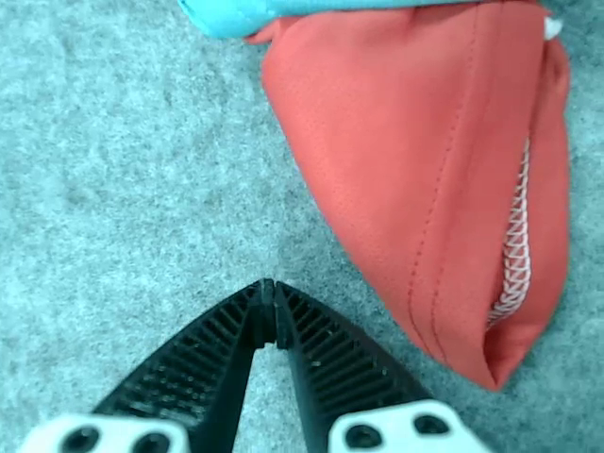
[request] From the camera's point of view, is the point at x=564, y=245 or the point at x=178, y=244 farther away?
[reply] The point at x=178, y=244.
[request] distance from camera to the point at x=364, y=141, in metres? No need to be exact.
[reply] 0.12 m.
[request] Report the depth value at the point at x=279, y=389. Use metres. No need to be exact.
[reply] 0.14 m.
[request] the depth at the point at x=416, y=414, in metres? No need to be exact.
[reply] 0.08 m.
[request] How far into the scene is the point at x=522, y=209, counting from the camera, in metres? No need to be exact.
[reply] 0.12 m.
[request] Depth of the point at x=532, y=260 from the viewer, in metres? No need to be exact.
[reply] 0.12 m.
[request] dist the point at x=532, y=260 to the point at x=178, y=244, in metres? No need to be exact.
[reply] 0.11 m.
